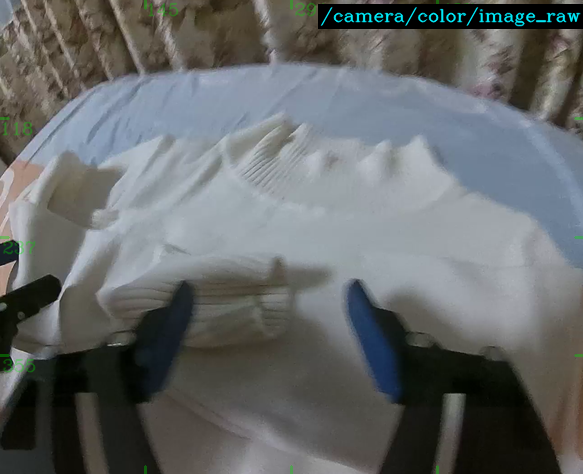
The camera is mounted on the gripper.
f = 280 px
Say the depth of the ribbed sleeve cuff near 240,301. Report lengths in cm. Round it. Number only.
14
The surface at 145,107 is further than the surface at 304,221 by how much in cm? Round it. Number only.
13
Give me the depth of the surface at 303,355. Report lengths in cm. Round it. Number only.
13
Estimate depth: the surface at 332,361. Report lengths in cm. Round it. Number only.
13
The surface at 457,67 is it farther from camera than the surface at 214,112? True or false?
true
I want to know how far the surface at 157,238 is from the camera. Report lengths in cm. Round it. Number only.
18
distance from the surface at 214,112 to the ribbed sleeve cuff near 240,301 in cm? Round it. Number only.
23
